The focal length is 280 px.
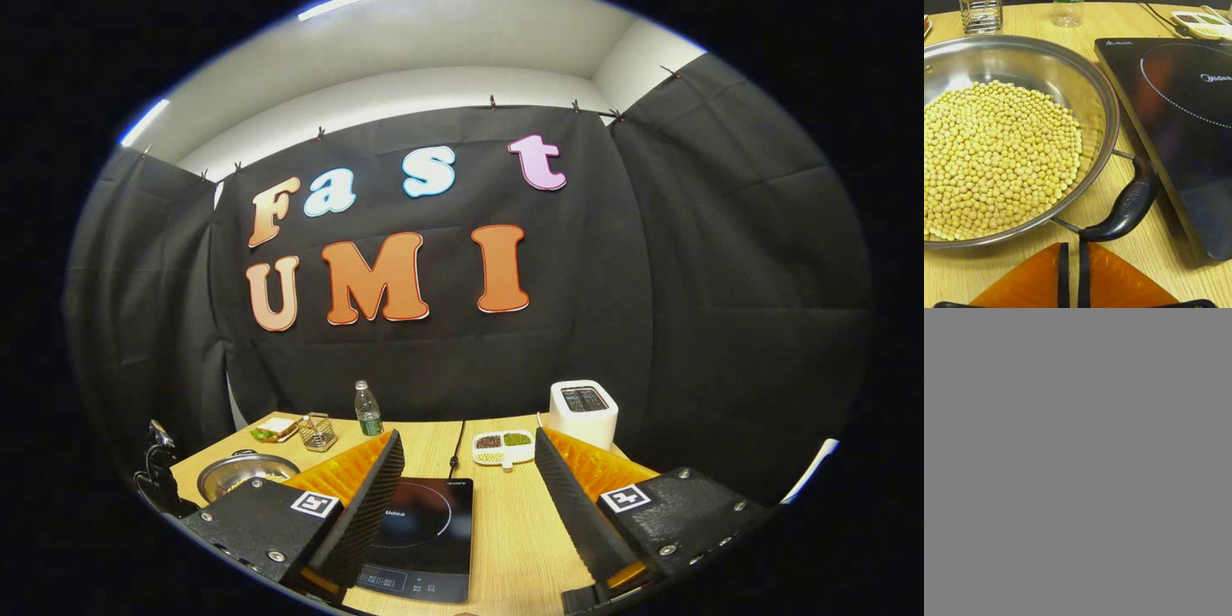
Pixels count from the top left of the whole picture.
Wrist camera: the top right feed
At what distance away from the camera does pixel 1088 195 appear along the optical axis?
9.77 inches

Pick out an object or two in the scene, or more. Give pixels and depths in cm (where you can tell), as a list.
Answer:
- small divided dish (1206, 25): 52.6 cm
- black induction cooktop (1222, 129): 24.8 cm
- wire holder (982, 11)

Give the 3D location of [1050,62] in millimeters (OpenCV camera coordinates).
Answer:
(-31, -118, 291)

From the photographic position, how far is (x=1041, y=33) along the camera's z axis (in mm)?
490

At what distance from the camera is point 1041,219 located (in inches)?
6.09

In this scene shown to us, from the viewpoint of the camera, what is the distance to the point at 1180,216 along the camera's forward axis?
0.198 meters

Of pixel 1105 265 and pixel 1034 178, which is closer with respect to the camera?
pixel 1105 265

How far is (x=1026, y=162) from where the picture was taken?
0.253 m

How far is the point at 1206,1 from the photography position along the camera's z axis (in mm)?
728

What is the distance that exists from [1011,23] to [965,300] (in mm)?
583

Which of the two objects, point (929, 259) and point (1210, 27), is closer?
point (929, 259)

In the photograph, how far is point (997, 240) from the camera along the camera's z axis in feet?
0.473

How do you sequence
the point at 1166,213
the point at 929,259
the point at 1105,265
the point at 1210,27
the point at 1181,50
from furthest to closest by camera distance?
the point at 1210,27 → the point at 1181,50 → the point at 1166,213 → the point at 929,259 → the point at 1105,265

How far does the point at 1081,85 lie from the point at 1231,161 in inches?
6.73

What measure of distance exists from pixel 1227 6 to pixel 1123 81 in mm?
840

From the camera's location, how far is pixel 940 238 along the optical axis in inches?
7.60

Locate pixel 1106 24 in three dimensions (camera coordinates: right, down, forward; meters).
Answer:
(0.067, -0.322, 0.538)
